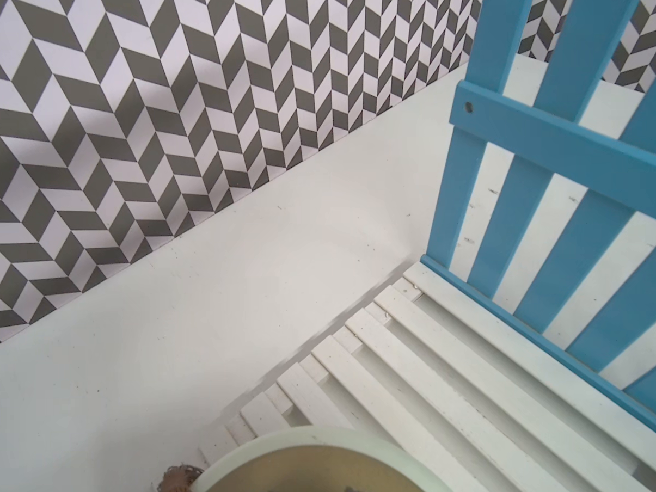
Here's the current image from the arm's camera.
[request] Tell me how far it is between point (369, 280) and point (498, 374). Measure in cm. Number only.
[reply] 11.7
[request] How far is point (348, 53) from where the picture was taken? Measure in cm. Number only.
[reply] 42.5
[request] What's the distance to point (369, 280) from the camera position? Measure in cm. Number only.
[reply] 32.1
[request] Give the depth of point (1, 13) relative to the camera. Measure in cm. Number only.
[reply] 21.9
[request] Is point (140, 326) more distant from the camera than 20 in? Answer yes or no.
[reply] No.
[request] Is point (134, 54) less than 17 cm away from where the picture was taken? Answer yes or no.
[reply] No.
